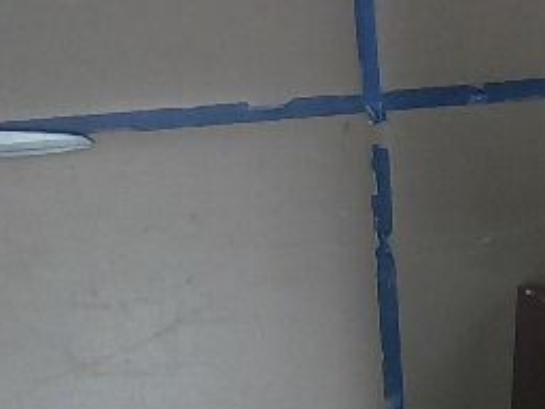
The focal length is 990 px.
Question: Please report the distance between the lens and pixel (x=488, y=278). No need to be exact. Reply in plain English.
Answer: From the viewpoint of this photo, pixel (x=488, y=278) is 503mm away.

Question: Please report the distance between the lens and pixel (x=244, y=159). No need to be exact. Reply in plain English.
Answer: From the viewpoint of this photo, pixel (x=244, y=159) is 497mm away.

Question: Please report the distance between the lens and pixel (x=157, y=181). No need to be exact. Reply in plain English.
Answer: From the viewpoint of this photo, pixel (x=157, y=181) is 499mm away.

